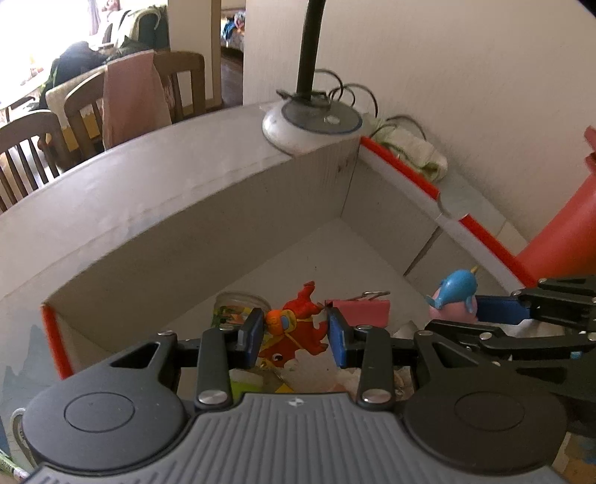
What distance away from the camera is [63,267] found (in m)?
0.235

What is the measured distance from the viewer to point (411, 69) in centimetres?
41.7

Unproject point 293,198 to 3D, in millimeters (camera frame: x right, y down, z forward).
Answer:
(-2, -41, 228)

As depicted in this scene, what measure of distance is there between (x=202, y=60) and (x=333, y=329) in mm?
865

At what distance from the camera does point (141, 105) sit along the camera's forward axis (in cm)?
65.6

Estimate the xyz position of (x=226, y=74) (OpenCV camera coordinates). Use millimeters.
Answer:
(-697, -1755, 2354)

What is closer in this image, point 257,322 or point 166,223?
point 257,322

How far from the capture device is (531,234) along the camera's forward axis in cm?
37.0

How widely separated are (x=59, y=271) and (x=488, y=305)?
401mm

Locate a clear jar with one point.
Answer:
(240,302)

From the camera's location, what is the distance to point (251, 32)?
0.703 m

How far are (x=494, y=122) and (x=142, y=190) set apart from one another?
1.788 feet

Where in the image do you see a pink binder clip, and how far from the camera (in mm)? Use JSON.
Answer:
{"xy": [363, 311], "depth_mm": 204}

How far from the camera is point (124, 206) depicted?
29.4cm

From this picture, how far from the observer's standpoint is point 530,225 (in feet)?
1.199

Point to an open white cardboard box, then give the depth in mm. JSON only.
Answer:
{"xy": [209, 238], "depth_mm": 189}

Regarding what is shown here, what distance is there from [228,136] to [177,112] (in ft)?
1.838

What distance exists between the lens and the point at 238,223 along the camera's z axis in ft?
0.661

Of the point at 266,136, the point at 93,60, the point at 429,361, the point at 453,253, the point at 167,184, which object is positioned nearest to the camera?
the point at 429,361

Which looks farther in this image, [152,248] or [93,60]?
[93,60]
